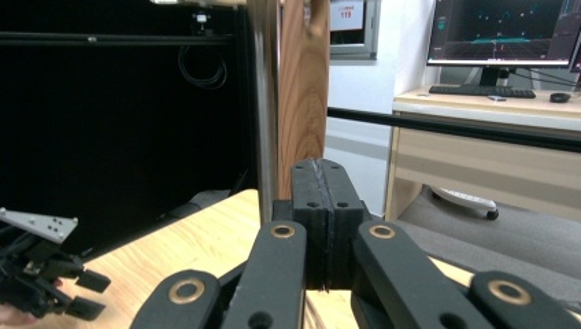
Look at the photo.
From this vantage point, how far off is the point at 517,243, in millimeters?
1475 millimeters.

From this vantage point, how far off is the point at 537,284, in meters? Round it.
Estimated at 1.22 meters.

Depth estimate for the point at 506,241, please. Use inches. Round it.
It's 59 inches away.

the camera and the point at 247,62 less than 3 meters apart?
Yes.

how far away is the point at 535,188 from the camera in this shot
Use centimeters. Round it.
Depth: 117 centimeters.

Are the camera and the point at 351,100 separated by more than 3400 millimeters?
No.

